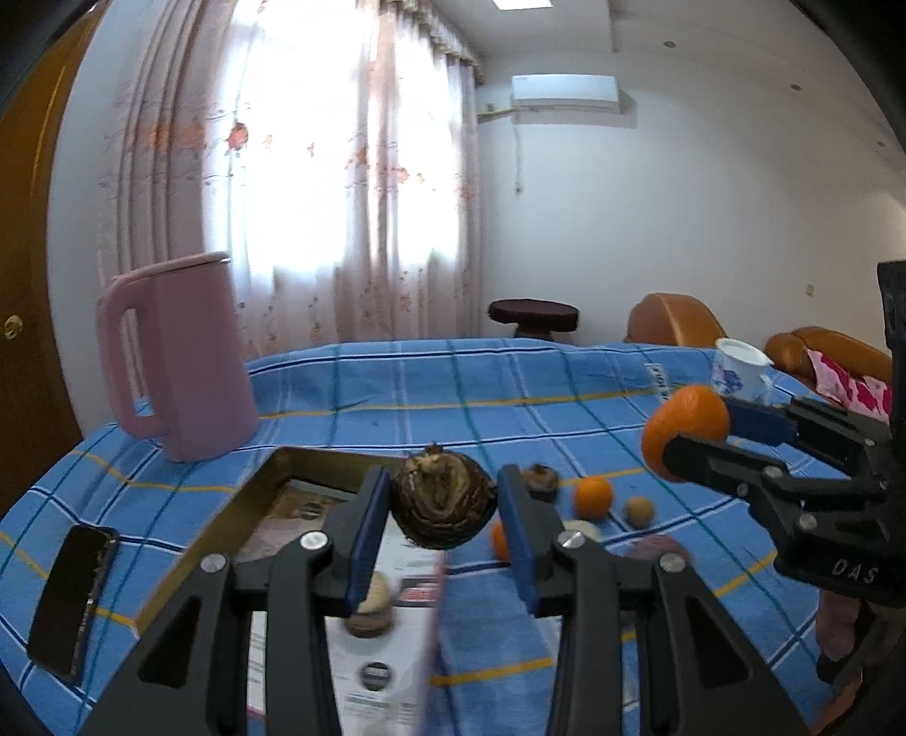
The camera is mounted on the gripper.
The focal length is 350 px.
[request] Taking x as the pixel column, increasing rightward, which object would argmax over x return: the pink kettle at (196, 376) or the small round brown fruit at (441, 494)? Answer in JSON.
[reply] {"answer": "the small round brown fruit"}
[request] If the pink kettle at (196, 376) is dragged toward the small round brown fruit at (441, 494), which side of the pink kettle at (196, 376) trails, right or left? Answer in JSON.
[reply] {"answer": "left"}
